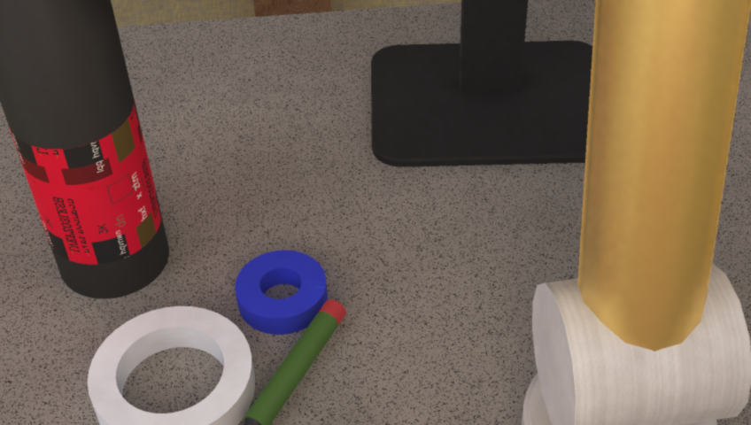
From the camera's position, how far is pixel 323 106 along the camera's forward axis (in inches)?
39.27

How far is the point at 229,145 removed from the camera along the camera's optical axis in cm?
96.2

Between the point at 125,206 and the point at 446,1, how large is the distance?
1.636 m

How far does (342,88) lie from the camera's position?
40.02 inches

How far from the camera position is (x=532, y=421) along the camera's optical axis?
70.4 cm

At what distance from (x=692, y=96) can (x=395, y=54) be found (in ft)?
1.777

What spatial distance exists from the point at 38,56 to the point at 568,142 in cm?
46.4

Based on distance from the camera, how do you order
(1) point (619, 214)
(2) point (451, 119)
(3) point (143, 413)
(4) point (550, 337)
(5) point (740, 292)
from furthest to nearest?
(2) point (451, 119) → (5) point (740, 292) → (3) point (143, 413) → (4) point (550, 337) → (1) point (619, 214)

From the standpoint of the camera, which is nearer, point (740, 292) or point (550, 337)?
point (550, 337)

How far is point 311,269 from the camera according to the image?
32.55 inches

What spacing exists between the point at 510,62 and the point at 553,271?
0.219m

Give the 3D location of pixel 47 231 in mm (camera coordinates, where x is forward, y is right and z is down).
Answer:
(807, -246, 14)

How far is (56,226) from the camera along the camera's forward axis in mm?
787

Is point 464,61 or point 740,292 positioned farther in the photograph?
point 464,61

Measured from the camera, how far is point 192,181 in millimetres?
929

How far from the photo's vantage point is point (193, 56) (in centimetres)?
105.9

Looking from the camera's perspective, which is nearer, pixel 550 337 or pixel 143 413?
pixel 550 337

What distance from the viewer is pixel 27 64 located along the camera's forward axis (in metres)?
0.677

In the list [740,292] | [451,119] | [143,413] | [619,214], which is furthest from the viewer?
[451,119]

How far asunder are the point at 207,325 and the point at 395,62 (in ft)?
1.182

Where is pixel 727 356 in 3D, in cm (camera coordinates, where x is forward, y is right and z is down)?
(61.3, 20.1, 8.2)

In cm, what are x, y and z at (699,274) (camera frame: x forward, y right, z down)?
(58.9, 17.8, 3.4)

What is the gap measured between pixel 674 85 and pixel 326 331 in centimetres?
35.8
